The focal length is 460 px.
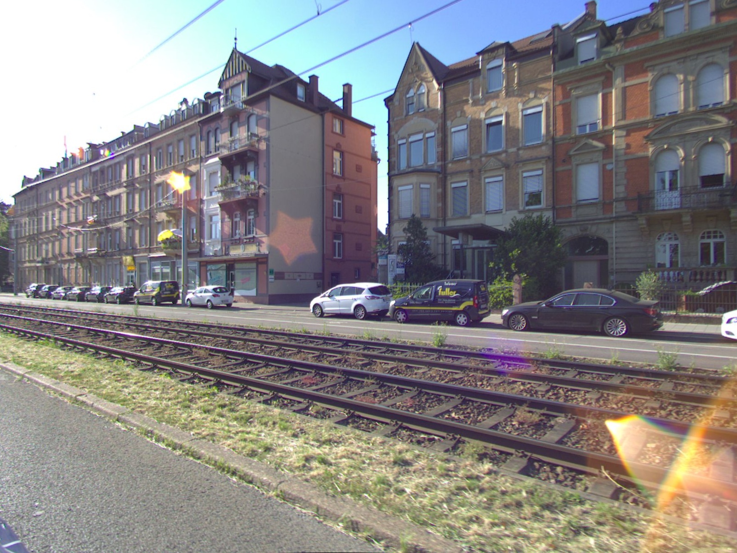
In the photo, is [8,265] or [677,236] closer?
[677,236]

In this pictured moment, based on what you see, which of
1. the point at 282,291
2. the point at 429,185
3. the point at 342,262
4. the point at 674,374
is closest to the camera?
the point at 674,374

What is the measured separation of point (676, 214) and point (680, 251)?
5668 millimetres

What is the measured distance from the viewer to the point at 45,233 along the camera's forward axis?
63.6 meters

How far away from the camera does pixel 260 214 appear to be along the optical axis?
33423 millimetres

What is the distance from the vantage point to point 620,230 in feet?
80.2

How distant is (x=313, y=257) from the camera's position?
36403 mm

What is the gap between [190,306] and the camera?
3119 centimetres

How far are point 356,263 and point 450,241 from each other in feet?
37.7

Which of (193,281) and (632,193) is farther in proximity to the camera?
(193,281)

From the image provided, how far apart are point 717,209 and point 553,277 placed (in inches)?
284

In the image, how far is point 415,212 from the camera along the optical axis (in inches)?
1206

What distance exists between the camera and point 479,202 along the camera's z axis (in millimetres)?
29377

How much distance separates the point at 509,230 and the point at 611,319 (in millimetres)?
11048

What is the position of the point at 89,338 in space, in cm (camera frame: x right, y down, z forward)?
(-837, 179, 1325)

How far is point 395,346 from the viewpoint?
415 inches

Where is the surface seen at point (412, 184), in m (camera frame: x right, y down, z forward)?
(2.87, -5.94, 30.75)

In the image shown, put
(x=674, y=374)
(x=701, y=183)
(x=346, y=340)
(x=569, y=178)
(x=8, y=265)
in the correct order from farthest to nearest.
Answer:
1. (x=8, y=265)
2. (x=569, y=178)
3. (x=701, y=183)
4. (x=346, y=340)
5. (x=674, y=374)

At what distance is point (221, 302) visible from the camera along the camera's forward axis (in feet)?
98.6

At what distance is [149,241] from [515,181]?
112 ft

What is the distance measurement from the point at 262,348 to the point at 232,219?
26.9m

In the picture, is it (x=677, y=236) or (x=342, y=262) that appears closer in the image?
(x=677, y=236)

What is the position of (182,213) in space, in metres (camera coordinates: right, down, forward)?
(-13.87, -4.55, 33.40)
